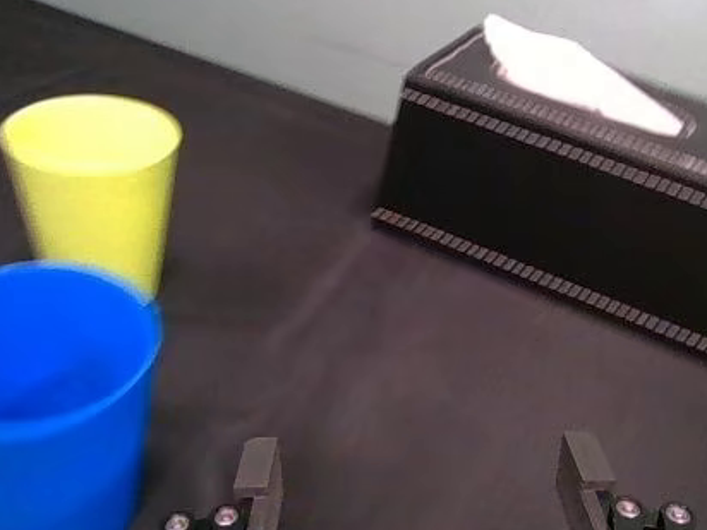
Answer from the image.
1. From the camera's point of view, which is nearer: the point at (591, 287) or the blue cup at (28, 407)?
The blue cup at (28, 407)
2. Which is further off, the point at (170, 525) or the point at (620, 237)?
The point at (620, 237)
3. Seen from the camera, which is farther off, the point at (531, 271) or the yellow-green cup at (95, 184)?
The point at (531, 271)
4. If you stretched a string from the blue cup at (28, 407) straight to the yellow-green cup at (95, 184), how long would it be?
0.083 metres
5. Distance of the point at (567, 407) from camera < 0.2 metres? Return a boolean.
False
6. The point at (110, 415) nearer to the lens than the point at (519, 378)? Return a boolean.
True
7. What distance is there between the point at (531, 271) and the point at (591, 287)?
0.033 metres
